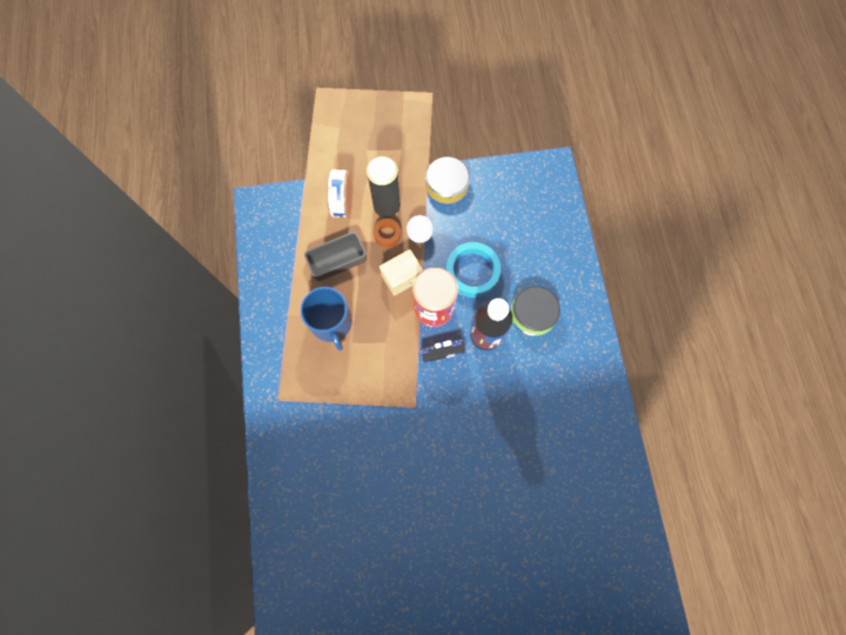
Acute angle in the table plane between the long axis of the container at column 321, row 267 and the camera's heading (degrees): 65°
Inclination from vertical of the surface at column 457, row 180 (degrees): 90°
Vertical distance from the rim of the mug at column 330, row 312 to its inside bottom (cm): 7.1 centimetres
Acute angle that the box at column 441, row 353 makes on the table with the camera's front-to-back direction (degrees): 75°
